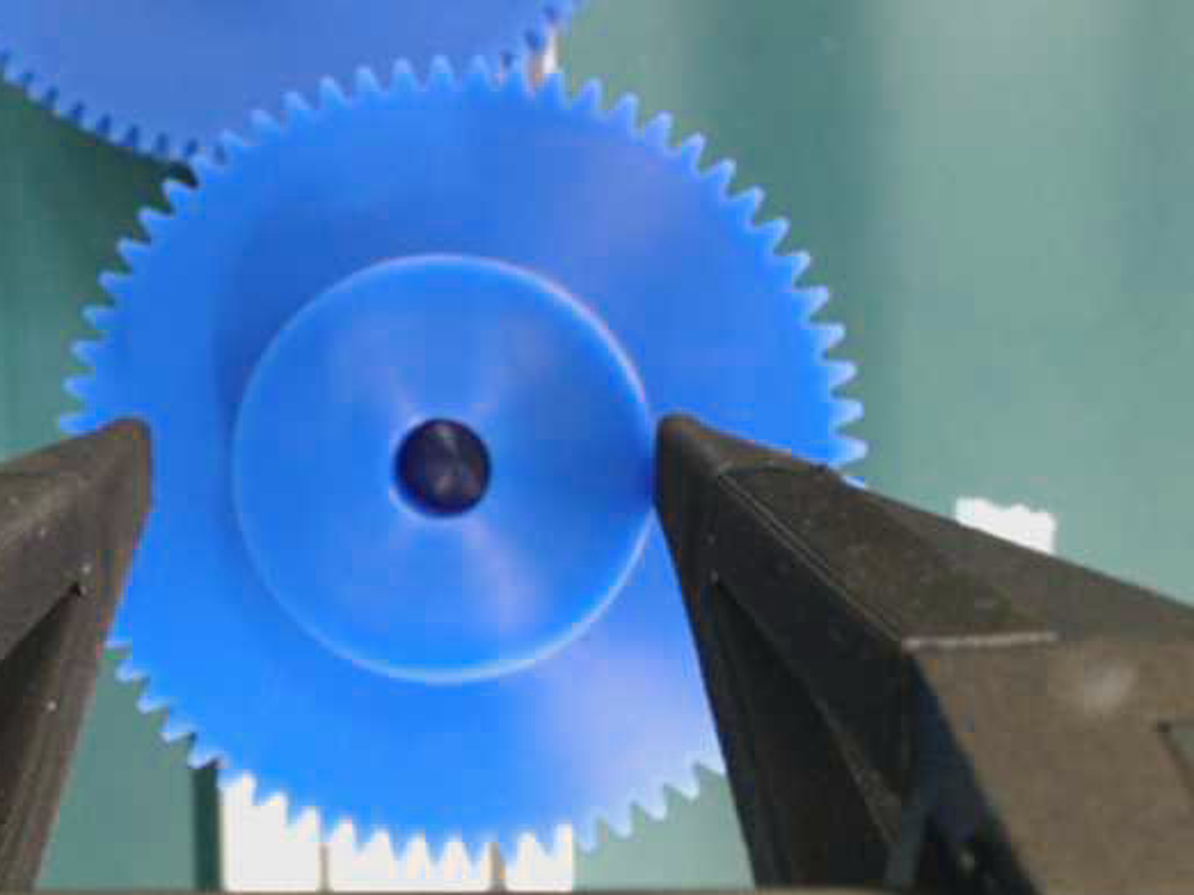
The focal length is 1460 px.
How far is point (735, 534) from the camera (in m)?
0.14
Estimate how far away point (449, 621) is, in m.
0.17
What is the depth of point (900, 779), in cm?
10.6
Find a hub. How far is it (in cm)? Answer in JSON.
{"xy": [444, 458], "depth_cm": 16.6}
